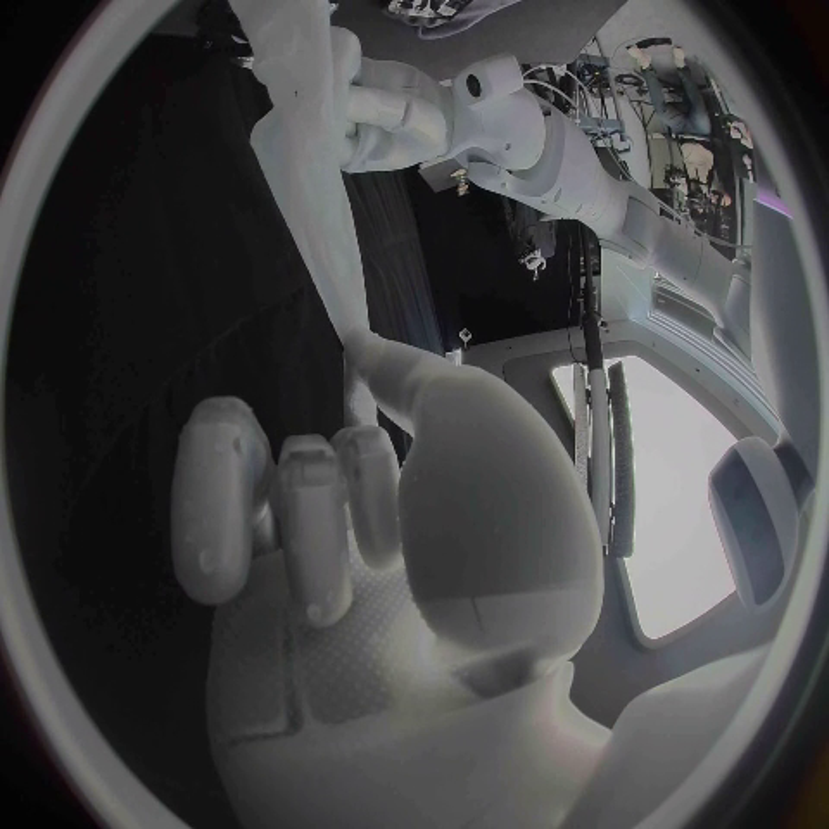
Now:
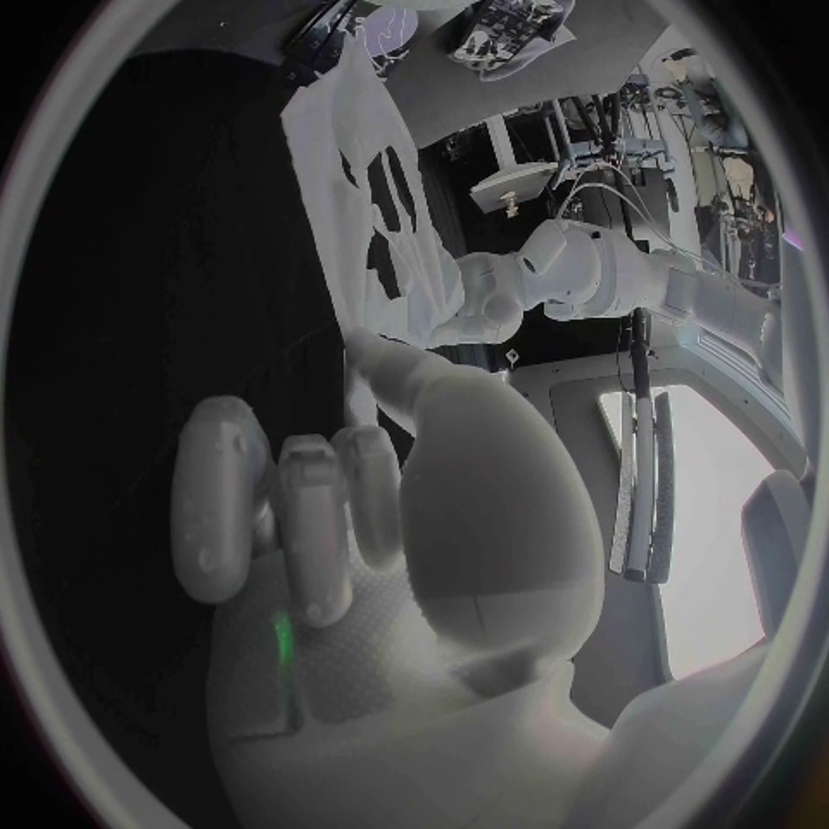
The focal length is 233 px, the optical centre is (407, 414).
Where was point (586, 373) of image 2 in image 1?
[538, 349]
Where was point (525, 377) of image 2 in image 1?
[479, 355]
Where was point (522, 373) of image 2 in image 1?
[476, 352]
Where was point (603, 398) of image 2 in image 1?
[555, 371]
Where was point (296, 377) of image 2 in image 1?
[224, 371]
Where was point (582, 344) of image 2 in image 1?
[534, 321]
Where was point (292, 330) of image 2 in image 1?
[219, 321]
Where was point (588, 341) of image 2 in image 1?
[539, 317]
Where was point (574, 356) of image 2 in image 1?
[526, 333]
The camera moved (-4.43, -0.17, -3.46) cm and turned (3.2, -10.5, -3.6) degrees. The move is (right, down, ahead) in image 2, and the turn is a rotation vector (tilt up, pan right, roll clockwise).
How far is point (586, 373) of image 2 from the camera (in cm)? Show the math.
Match in image 1: (538, 349)
Lens distortion: too large to triangulate
Depth by eye: about 194.2 cm
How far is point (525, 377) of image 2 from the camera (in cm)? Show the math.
Match in image 1: (479, 355)
Lens distortion: too large to triangulate
Depth by eye: about 242.4 cm
